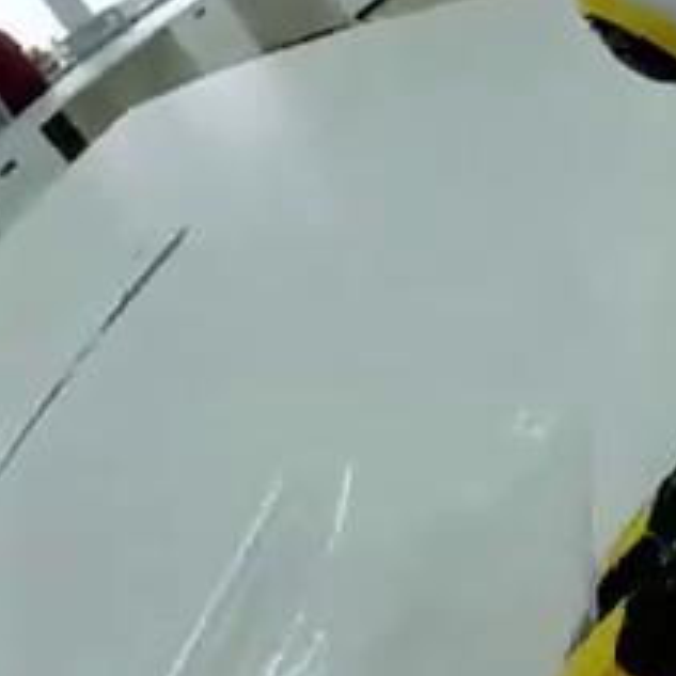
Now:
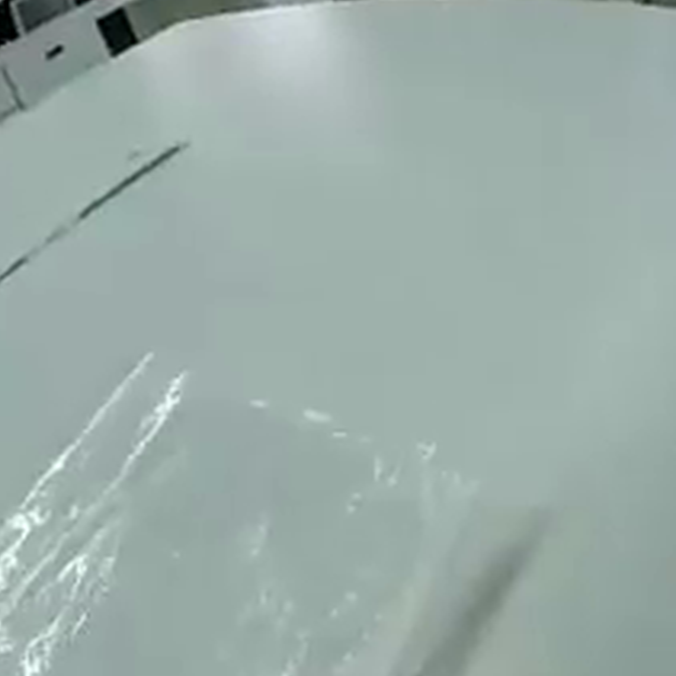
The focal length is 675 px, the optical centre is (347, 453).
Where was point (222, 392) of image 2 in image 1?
[318, 474]
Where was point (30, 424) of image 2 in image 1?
[126, 550]
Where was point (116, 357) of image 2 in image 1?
[194, 463]
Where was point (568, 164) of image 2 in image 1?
[572, 161]
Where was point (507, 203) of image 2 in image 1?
[530, 216]
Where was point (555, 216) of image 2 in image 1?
[580, 217]
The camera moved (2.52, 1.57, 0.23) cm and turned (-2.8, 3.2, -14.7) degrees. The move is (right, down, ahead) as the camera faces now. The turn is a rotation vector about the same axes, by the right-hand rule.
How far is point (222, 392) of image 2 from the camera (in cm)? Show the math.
Same point in image 1: (318, 474)
Lens distortion: small
With the camera's turn undone = (318, 474) rotated by (2.8, -3.2, 14.7) degrees = (280, 428)
Shift in x = 280 − 222 = 58 px
Pixels from centre = 280 − 347 = -67 px
Depth = (focal length × move right − pixels from centre × move ahead) / shift = (675 × 2.52 − (-67) × 0.23) / 58 = (1701 − (-15.41)) / 58 = 1716.41 / 58 = 29.6 cm
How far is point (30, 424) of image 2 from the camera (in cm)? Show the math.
Same point in image 1: (126, 550)
Lens distortion: too large to triangulate
Estimated depth ≈ 31.5 cm
